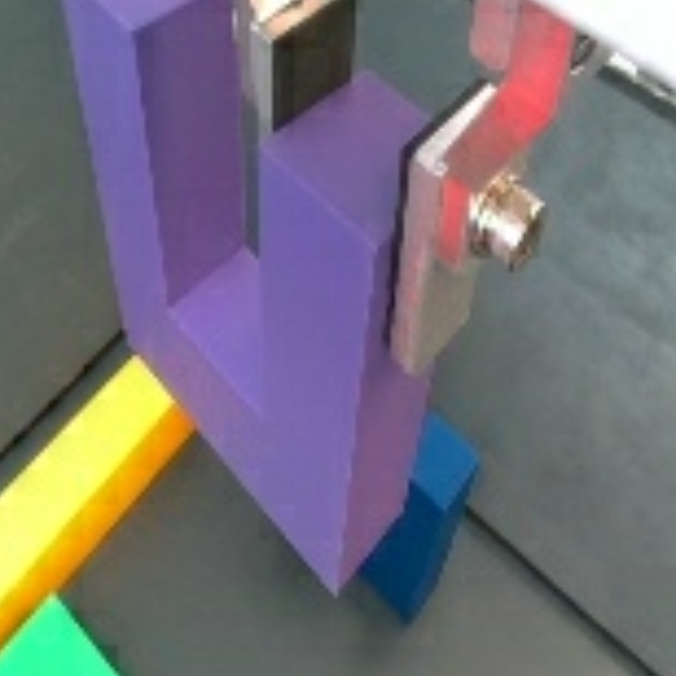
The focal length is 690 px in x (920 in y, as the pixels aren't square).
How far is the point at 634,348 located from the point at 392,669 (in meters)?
0.190

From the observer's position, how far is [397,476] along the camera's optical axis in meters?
0.197

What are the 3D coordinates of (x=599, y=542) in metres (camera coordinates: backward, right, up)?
(-0.387, 0.148, -0.087)

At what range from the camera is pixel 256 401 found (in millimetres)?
197

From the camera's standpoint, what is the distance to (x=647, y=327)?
0.390m

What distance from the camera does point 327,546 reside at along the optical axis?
0.643 feet

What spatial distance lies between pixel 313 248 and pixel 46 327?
34.1cm

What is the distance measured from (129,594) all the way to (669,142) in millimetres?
363

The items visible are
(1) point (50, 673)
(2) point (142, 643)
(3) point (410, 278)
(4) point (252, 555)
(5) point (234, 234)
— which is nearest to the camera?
(3) point (410, 278)

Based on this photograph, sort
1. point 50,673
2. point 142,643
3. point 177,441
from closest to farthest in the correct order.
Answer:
point 50,673 < point 142,643 < point 177,441

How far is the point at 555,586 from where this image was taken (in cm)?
40.4

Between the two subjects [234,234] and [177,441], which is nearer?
[234,234]

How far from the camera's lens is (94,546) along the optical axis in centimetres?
39.0

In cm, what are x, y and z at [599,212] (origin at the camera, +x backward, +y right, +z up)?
(-41.2, 15.3, 5.4)

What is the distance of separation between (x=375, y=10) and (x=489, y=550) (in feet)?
0.911

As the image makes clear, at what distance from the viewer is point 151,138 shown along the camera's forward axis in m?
0.181

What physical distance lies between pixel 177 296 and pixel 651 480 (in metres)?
0.286

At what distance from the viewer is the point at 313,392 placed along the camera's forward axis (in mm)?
167

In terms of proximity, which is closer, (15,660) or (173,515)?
(15,660)

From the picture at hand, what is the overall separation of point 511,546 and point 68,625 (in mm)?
255

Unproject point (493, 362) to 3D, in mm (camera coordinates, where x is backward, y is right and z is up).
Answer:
(-417, 94, -11)

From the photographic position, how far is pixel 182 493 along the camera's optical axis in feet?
1.359

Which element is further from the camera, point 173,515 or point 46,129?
point 46,129
